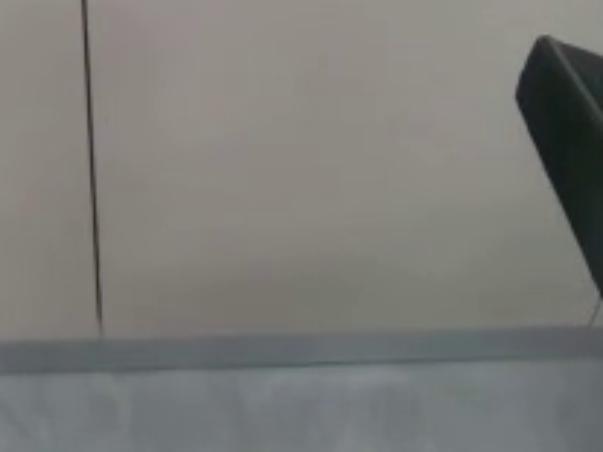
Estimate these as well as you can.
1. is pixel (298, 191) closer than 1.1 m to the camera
Yes.
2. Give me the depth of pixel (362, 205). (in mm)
737 mm.
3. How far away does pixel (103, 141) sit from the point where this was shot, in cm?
65.0 cm.
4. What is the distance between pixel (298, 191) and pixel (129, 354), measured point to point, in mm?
265 mm.
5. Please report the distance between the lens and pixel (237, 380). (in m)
0.905 m.
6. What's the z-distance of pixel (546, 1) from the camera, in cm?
63.4 cm.
